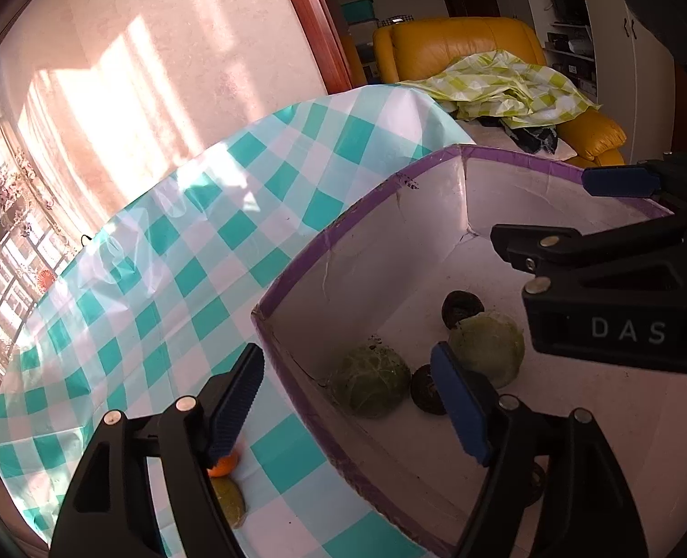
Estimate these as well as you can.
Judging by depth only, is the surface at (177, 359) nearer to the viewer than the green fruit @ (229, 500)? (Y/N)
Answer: N
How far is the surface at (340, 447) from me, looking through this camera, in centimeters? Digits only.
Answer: 9.9
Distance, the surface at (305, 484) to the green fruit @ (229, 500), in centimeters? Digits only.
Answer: 7.0
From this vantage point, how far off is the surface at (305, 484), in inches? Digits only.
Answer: 7.1
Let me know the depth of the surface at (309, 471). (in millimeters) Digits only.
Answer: 187
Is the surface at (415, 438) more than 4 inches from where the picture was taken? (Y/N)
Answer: Y
